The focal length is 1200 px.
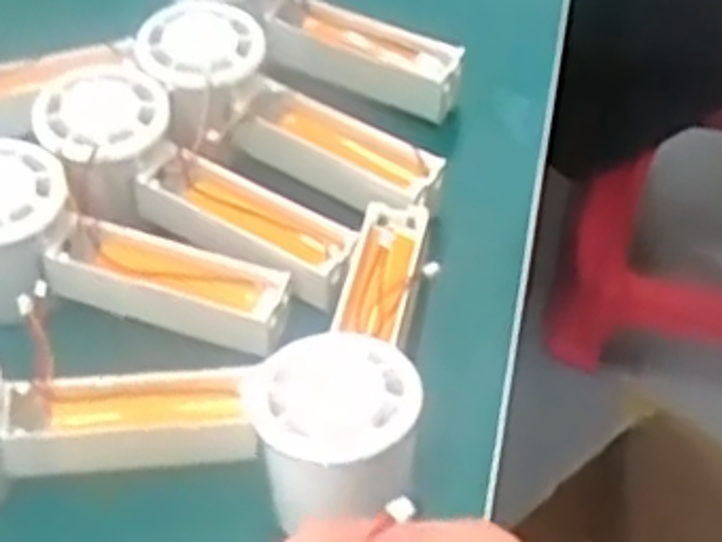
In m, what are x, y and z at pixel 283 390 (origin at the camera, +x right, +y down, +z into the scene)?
(-0.027, 0.041, 0.408)

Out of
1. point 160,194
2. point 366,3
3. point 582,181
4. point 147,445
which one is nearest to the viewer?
point 147,445

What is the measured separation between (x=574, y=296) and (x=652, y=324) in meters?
0.094

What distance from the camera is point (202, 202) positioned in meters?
0.512

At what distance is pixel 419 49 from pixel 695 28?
1.904ft

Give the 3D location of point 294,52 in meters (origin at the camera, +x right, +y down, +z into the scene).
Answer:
(-0.033, -0.107, 0.598)

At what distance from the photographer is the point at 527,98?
3.391 feet

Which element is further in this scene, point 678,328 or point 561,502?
point 678,328

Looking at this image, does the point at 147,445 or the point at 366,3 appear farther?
the point at 366,3

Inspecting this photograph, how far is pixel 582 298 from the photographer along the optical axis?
4.420 feet

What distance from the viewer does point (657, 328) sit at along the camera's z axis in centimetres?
135.4

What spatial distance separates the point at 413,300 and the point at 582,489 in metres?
0.653

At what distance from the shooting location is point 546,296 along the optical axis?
4.394 ft

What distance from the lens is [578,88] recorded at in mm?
1158

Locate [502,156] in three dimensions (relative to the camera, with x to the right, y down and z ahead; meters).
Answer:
(0.125, -0.101, 1.072)

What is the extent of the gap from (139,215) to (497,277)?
0.668 meters

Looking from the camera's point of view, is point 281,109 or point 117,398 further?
point 281,109

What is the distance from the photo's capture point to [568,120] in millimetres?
1201

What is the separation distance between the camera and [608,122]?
1.191m

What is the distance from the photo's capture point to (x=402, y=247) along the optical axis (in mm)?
514

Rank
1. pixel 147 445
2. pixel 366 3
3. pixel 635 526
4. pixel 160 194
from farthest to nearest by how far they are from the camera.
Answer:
pixel 635 526
pixel 366 3
pixel 160 194
pixel 147 445

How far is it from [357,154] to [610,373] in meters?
0.964

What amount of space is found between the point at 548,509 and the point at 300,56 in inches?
23.77
